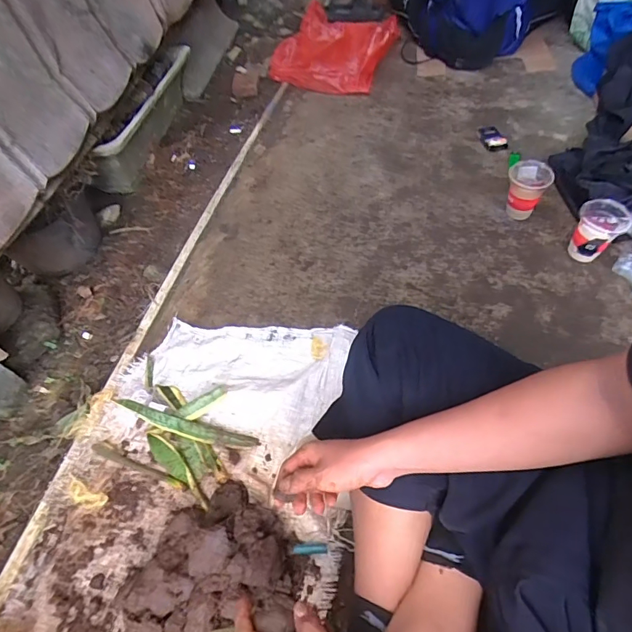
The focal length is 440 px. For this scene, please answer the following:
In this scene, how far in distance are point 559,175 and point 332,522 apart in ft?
3.04

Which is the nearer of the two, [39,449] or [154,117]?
[39,449]

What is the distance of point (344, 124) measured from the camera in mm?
1339

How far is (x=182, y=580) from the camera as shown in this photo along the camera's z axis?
60.1 centimetres

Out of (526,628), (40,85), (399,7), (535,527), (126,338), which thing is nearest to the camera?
(526,628)

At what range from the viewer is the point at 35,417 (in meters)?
0.83

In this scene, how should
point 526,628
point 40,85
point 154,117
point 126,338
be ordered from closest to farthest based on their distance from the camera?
point 526,628 → point 40,85 → point 126,338 → point 154,117

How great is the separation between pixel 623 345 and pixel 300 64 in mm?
1261

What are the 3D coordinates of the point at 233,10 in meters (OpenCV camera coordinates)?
(-0.279, -1.041, 1.478)

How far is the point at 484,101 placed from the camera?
1.45 metres

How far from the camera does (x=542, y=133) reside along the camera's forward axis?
51.92 inches

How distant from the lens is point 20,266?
1019mm

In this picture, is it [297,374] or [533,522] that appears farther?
[297,374]

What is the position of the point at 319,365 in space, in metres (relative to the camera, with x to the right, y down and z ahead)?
(0.007, 0.094, 0.831)

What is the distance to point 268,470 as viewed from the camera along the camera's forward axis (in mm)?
726

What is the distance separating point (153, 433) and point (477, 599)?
56.1 centimetres

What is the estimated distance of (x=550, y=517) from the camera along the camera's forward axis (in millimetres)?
417

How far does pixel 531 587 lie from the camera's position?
0.38m

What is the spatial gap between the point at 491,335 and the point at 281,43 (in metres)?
1.24

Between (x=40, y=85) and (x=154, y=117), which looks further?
(x=154, y=117)

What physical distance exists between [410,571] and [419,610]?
4.6 cm

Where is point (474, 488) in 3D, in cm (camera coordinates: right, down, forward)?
(17.9, 19.5, 49.3)

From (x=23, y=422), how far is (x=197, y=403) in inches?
13.14
